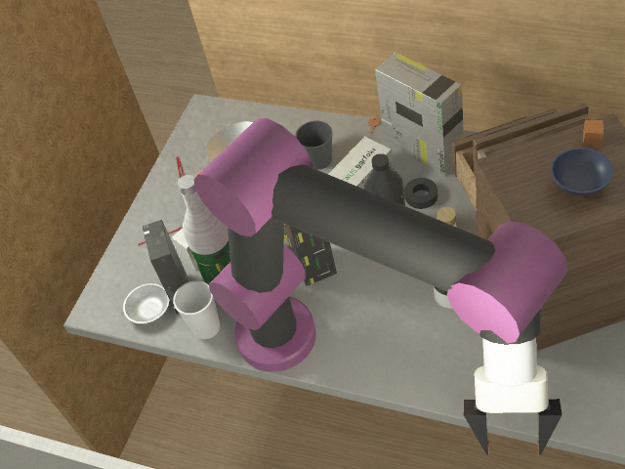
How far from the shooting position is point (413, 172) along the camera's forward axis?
5.965ft

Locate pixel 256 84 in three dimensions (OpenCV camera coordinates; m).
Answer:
(-0.132, -0.353, 2.132)

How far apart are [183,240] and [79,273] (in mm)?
460

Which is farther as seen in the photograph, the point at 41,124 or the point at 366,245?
the point at 41,124

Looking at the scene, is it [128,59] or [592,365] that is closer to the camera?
[592,365]

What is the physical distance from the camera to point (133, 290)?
170.9cm

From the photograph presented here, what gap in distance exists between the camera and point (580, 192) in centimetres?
130.5

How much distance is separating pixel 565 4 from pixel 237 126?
0.713 metres

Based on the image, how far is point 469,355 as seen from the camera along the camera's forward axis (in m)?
1.548

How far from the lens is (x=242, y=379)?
247.9 cm

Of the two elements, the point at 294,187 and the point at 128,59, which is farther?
the point at 128,59

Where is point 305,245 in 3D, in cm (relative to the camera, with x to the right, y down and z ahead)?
(-1.3, 2.0, 159.8)

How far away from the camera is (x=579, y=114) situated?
4.819ft

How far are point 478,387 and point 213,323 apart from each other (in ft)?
1.841

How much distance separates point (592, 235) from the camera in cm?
131.7

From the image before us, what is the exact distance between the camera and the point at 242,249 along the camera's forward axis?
1.312m

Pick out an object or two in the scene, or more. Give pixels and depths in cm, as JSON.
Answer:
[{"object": "bottle", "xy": [203, 233], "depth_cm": 154.0}, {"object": "cup", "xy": [316, 143], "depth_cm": 187.5}]

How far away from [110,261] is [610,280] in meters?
0.946
